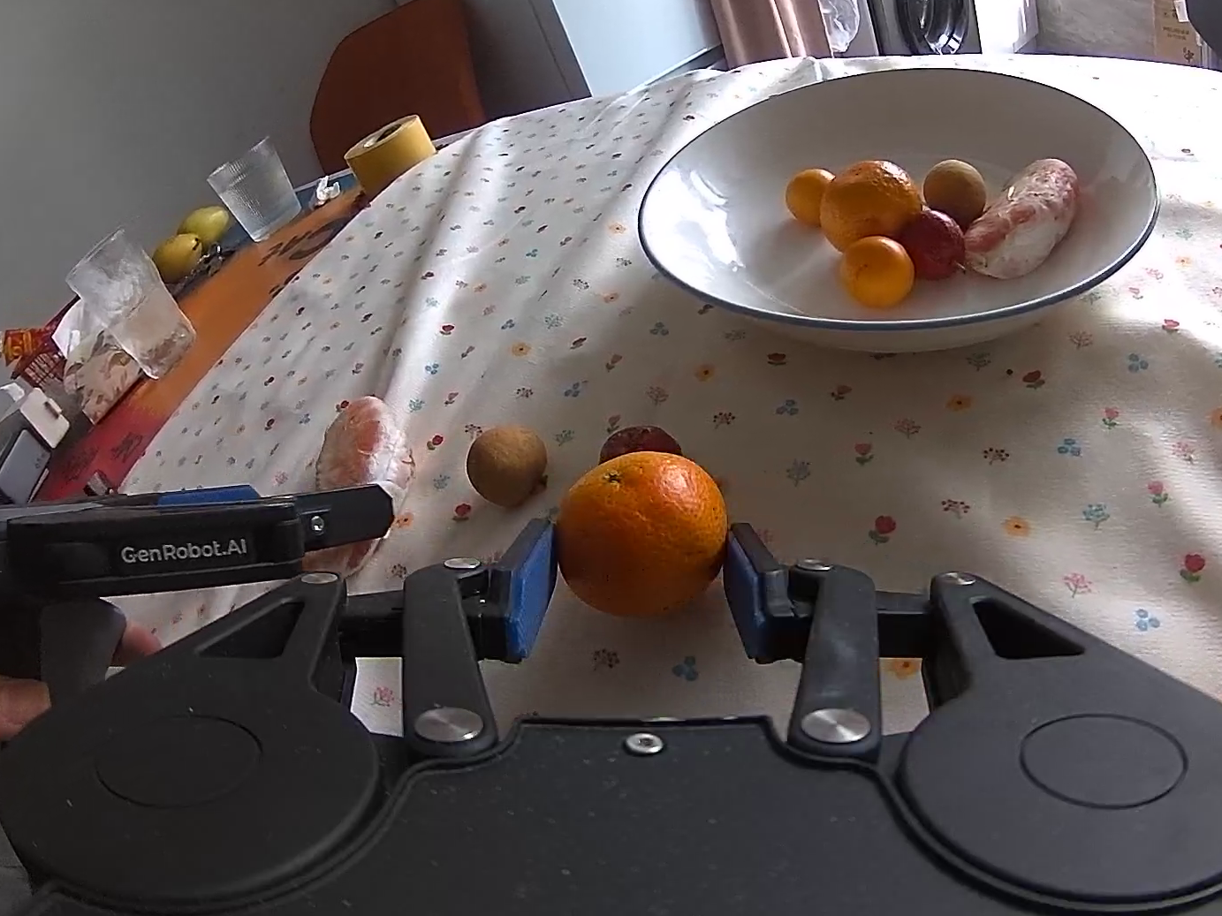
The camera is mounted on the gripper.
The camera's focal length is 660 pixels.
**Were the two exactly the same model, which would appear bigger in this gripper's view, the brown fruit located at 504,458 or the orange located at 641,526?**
the orange

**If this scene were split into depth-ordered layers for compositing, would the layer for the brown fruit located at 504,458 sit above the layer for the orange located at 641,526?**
no

